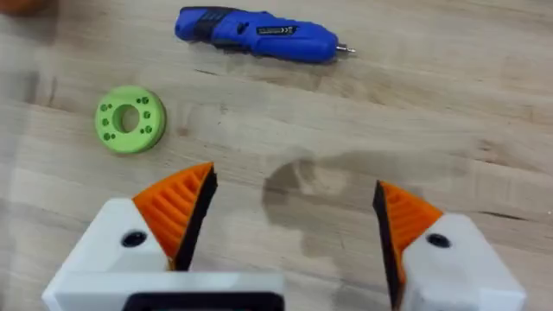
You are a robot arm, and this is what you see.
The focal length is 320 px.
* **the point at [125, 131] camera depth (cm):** 42.5
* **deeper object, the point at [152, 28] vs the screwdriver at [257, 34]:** point at [152, 28]
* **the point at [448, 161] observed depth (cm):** 38.5
